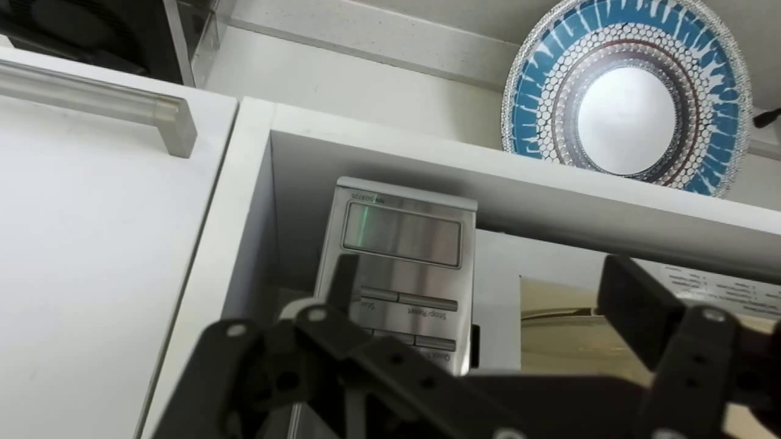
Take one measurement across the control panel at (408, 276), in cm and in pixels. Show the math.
Physical size ~ 8.7 cm
Opposite edges: (320, 260), (472, 288)
Apparent size = sqrt((472 - 320)**2 + (288 - 260)**2) = 155 px
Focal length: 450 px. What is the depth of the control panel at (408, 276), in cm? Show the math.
Depth = focal length * physical size / apparent size = 450 * 8.7 / 155 = 25.3 cm
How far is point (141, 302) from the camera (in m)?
0.21
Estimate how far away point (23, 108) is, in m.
0.23
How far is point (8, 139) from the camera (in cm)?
22.1
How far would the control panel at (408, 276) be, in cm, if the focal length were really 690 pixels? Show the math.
Depth = focal length * physical size / apparent size = 690 * 8.7 / 155 = 38.7 cm
